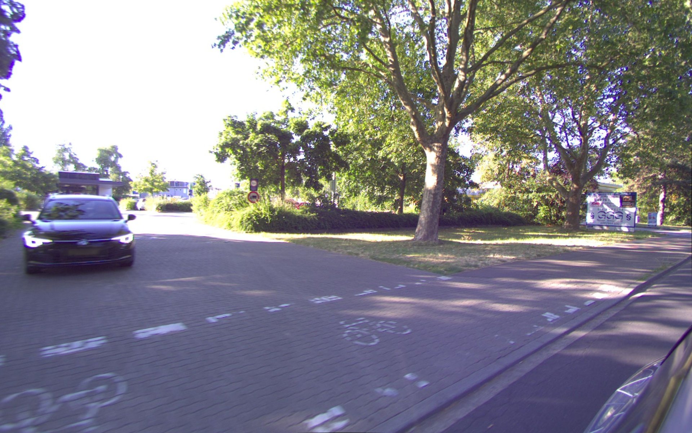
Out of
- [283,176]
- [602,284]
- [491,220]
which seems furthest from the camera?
[491,220]

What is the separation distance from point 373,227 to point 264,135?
833cm

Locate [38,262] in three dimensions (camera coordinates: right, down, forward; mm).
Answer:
(-5350, 846, 6317)

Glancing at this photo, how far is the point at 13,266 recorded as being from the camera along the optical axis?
711 cm

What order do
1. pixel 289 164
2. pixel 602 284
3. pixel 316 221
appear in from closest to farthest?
pixel 602 284 < pixel 316 221 < pixel 289 164

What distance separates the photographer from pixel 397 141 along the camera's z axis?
77.1 ft

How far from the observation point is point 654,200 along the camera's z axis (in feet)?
149

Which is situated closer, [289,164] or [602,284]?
[602,284]

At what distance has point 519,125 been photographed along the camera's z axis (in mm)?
23019

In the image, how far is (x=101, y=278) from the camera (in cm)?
632

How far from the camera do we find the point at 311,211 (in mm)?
19151

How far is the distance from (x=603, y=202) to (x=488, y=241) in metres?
19.4

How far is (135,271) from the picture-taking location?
23.1ft

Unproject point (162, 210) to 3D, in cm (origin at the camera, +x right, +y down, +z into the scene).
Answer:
(-1588, -18, 3180)

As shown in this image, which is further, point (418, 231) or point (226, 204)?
point (226, 204)

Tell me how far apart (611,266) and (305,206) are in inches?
538

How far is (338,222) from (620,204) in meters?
22.2

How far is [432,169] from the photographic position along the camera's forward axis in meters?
14.5

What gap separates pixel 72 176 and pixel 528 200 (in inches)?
2639

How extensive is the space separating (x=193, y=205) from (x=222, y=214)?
4.45 m

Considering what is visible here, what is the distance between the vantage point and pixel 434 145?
14.5 m

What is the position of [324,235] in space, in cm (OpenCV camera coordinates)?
(-72, 98, 1557)

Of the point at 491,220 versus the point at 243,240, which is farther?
the point at 491,220
